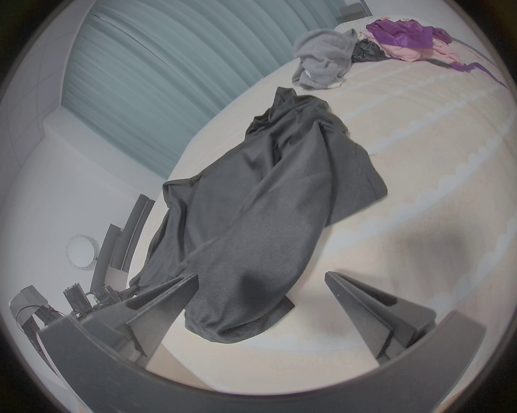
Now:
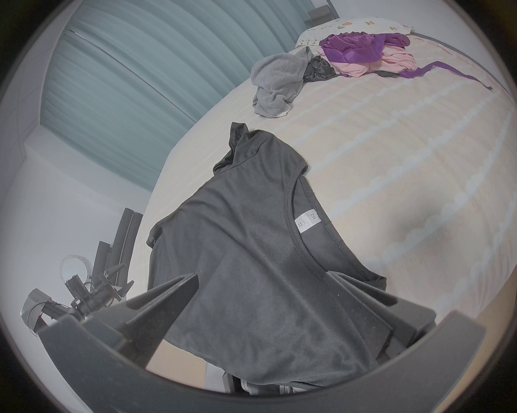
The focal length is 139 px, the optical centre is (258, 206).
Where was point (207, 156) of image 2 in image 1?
[234, 133]
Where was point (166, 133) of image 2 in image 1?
[189, 121]
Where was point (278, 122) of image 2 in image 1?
[330, 92]
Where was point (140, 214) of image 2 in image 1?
[154, 201]
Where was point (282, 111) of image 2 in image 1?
[334, 82]
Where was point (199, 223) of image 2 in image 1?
[218, 205]
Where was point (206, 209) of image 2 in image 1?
[231, 187]
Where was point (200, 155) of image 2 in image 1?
[225, 134]
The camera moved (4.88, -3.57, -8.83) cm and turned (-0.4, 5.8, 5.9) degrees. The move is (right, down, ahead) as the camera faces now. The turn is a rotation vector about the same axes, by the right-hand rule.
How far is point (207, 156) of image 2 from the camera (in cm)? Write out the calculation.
In image 1: (234, 133)
Lens distortion: too large to triangulate
Depth ≈ 47.6 cm
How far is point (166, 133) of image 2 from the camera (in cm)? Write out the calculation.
In image 1: (189, 121)
Lens distortion: too large to triangulate
Depth ≈ 138.5 cm
